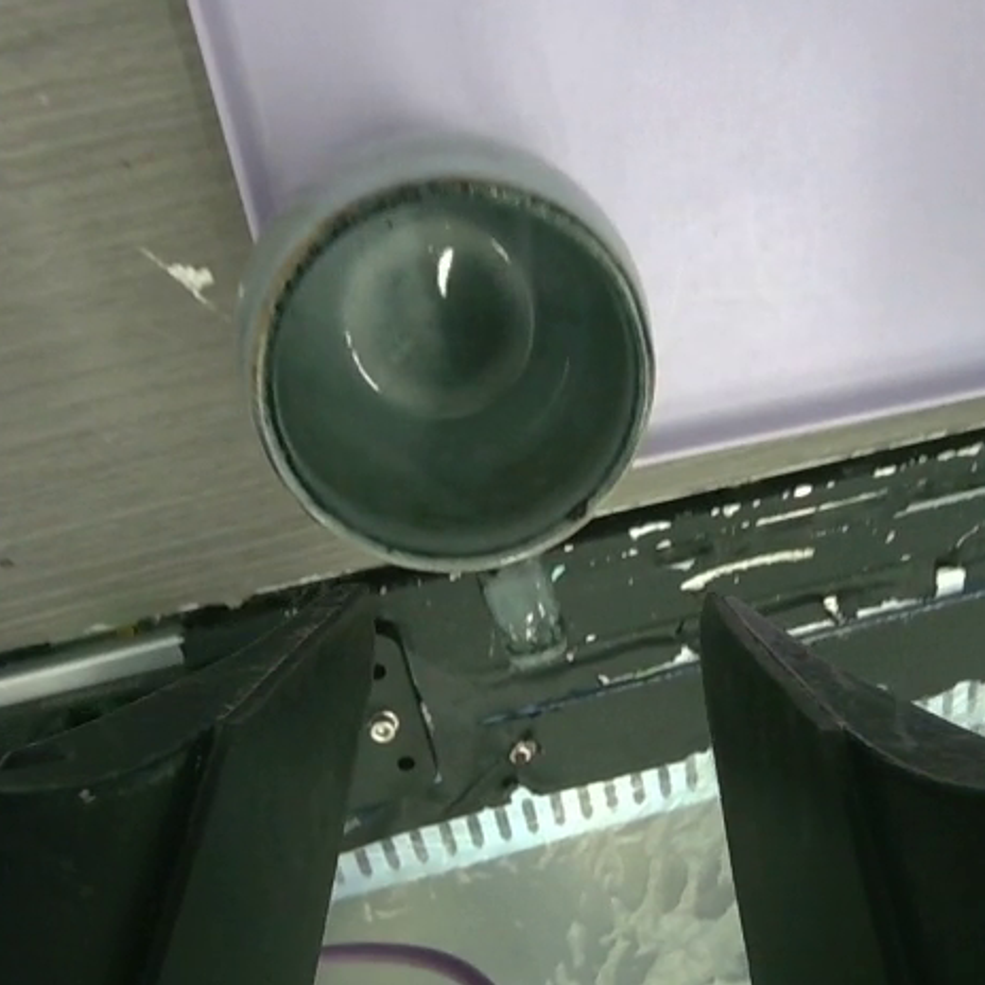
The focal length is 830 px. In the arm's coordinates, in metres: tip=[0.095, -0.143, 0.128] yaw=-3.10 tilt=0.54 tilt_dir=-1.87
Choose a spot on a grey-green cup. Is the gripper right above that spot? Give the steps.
Grey-green cup: pixel (444, 327)
Spot straight below the gripper: (498, 518)
Gap right in the picture ~ -0.006 m
Gap up in the picture ~ 0.031 m
Picture right, in the arm's axes = (cos(yaw), sin(yaw)) = (cos(-3.10), sin(-3.10)) = (-0.999, -0.042)
Picture up, in the arm's axes = (-sin(yaw), cos(yaw)) = (0.042, -0.999)
Move = gap right * picture right + gap up * picture up = -0.006 * (-0.999, -0.042) + 0.031 * (0.042, -0.999) = (0.007, -0.031) m
Target = tip + move = (0.095, -0.143) + (0.007, -0.031) = (0.102, -0.174) m
Distance to move = sqrt(0.007**2 + (-0.031)**2) = 0.032 m
Lined up (within 0.02 m)? 0.032 >= 0.02, so no
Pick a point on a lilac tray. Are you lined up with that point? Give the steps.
Lilac tray: pixel (907, 202)
Spot straight below the gripper: (498, 518)
Gap right in the picture ~ 0.138 m
Gap up in the picture ~ 0.067 m
Picture right, in the arm's axes = (cos(yaw), sin(yaw)) = (cos(-3.10), sin(-3.10)) = (-0.999, -0.042)
Picture up, in the arm's axes = (-sin(yaw), cos(yaw)) = (0.042, -0.999)
Move = gap right * picture right + gap up * picture up = 0.138 * (-0.999, -0.042) + 0.067 * (0.042, -0.999) = (-0.135, -0.073) m
Target = tip + move = (0.095, -0.143) + (-0.135, -0.073) = (-0.040, -0.216) m
Distance to move = sqrt((-0.135)**2 + (-0.073)**2) = 0.153 m
Lined up (within 0.02 m)? 0.153 >= 0.02, so no
